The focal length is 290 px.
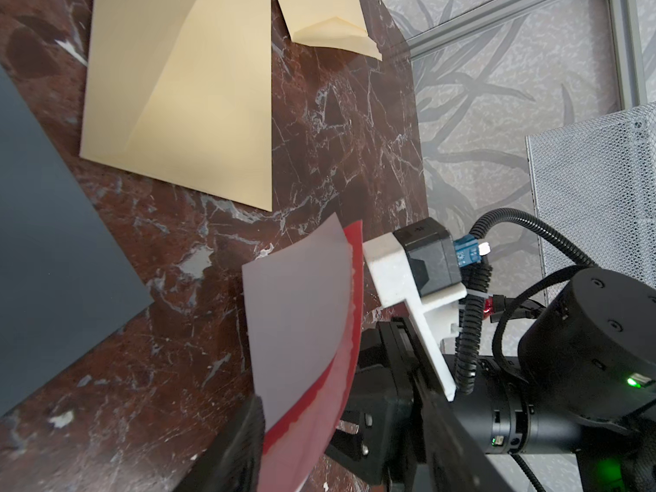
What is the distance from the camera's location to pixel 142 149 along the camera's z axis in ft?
0.480

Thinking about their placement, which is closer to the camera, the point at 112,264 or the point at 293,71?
the point at 112,264

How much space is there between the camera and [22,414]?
0.351ft

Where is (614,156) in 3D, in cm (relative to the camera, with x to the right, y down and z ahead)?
(51.4, -15.0, 49.1)

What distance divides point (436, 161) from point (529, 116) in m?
0.199

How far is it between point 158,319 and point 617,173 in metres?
0.710

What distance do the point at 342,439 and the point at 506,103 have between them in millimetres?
680

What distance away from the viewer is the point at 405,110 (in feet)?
1.830

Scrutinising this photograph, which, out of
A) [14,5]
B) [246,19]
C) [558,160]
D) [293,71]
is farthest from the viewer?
[558,160]

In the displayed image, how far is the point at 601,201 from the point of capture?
0.510 meters

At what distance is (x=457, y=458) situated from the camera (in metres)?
0.066

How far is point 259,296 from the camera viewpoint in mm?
181

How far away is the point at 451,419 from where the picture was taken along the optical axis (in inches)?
3.06

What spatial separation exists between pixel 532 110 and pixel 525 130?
0.037 m

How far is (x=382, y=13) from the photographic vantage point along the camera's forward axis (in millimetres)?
489

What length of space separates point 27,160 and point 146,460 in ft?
0.410

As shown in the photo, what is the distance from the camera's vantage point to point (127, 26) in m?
0.135

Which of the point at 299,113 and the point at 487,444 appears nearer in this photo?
the point at 487,444

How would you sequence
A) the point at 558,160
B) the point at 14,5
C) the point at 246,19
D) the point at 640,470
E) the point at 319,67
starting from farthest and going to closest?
the point at 558,160
the point at 319,67
the point at 246,19
the point at 640,470
the point at 14,5

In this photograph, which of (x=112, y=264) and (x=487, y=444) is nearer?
(x=112, y=264)

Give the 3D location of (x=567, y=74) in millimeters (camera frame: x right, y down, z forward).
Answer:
(467, -313, 538)

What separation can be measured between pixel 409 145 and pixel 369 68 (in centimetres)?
18.2

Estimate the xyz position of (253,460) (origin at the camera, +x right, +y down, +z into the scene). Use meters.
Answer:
(-0.022, 0.059, 0.088)
